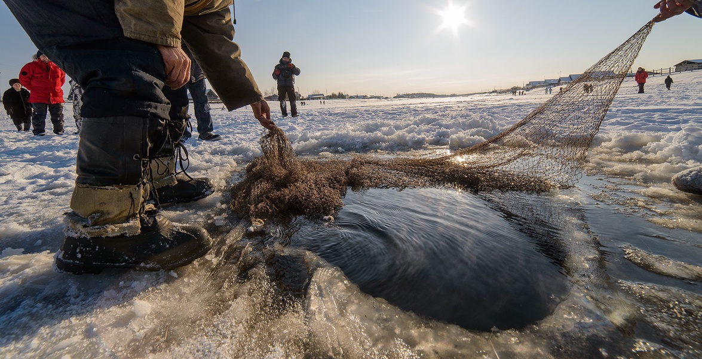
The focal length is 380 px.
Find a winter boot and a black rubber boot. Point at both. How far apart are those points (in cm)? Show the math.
Winter boot: at (121, 203), depth ≈ 86.9 cm
Black rubber boot: at (135, 248), depth ≈ 86.6 cm
Offset across the image ≈ 10.7 cm
Depth offset = 86.9 - 86.6 = 0.3 cm
Total distance = sqrt(offset across the image^2 + depth offset^2) = sqrt(10.7^2 + 0.3^2) = 10.7 cm
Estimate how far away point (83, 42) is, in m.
0.82
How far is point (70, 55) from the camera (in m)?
0.83
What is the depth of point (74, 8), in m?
0.81
